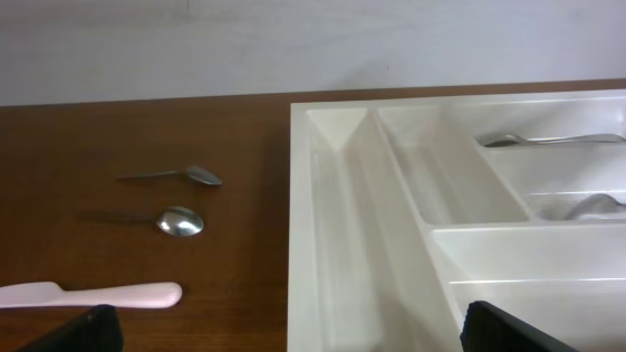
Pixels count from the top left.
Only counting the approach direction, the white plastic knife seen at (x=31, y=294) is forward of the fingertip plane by 5.7 inches.
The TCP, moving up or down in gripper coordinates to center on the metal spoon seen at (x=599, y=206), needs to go 3.3 inches down.
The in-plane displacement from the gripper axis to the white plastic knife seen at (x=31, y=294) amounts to 8.0 inches left and 4.7 inches down.
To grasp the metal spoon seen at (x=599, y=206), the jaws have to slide right.
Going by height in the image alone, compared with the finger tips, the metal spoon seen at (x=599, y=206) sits higher.
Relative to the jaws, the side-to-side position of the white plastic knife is 8.0 inches left.
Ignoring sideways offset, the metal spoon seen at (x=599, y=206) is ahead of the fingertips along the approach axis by 8.8 inches.
